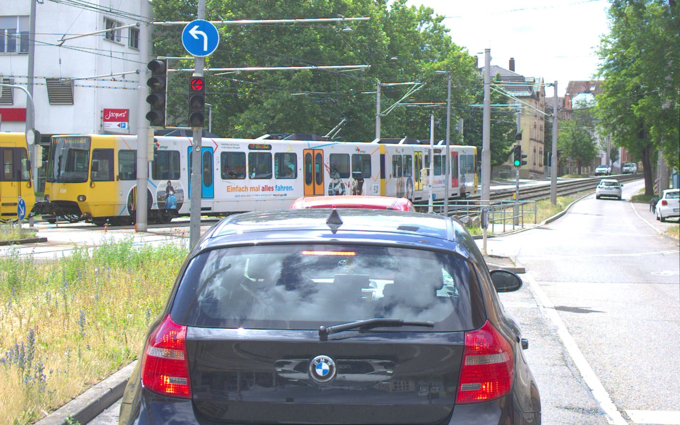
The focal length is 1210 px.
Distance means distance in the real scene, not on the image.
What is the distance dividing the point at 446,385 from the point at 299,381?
0.53 meters

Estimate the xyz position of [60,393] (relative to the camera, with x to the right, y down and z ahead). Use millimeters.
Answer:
(-1818, 1204, 7955)

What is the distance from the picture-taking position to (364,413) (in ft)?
14.4

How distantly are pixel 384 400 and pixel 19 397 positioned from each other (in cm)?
376

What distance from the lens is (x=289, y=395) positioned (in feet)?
14.2

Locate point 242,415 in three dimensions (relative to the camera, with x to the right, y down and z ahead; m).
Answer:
(-0.34, 0.74, 4.38)

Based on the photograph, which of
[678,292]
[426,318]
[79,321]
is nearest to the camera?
[426,318]

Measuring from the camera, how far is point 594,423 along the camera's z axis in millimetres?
8253

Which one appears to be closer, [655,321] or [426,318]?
[426,318]

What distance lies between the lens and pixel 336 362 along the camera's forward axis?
4.32 metres

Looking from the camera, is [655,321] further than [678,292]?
No

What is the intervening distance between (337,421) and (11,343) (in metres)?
5.80

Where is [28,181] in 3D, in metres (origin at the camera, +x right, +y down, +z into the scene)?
(-10.79, -0.93, 42.37)

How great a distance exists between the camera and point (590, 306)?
53.3 ft

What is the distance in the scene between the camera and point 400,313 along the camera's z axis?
5029mm

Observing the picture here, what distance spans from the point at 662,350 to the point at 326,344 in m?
8.28

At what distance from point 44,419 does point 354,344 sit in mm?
3552

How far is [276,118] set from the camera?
71930 mm

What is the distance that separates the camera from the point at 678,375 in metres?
10.3

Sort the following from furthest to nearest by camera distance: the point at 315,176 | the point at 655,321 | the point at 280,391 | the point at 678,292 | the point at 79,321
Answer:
the point at 315,176, the point at 678,292, the point at 655,321, the point at 79,321, the point at 280,391

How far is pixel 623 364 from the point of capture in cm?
1104

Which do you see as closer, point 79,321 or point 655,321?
point 79,321

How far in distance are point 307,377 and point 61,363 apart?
18.1 feet
